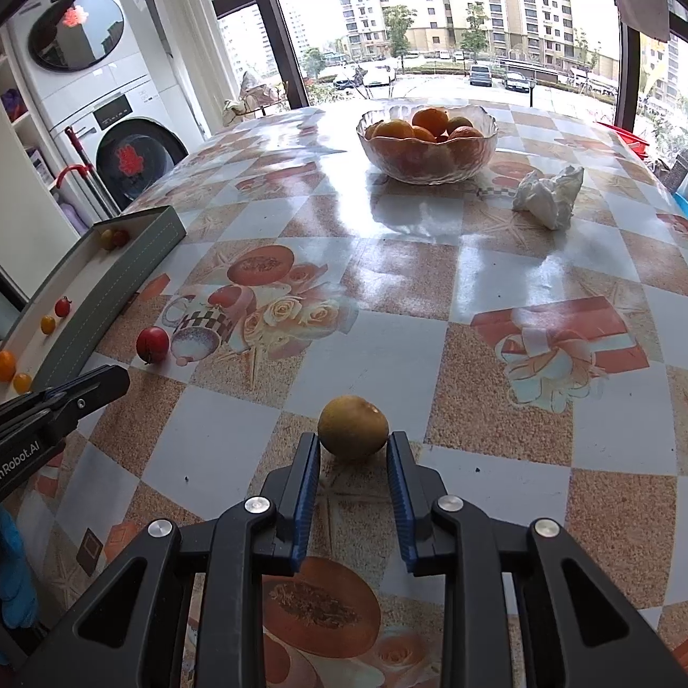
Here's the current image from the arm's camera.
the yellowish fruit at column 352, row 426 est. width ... 2.6 centimeters
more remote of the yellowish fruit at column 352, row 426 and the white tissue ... the white tissue
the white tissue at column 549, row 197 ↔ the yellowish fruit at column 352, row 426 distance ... 18.3 centimeters
